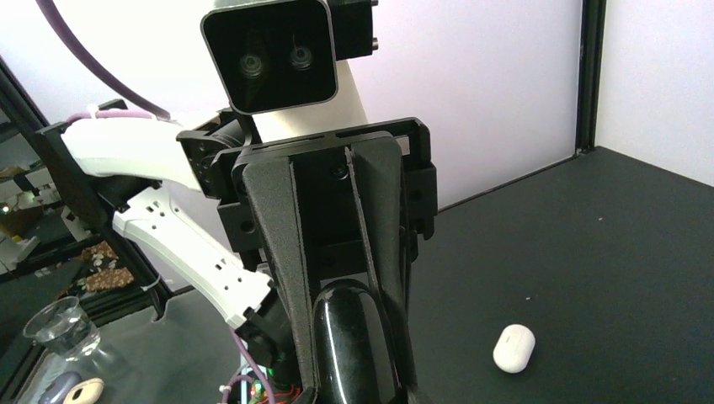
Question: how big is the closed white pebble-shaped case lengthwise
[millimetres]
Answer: around 66 millimetres

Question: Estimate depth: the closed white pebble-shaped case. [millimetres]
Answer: around 451 millimetres

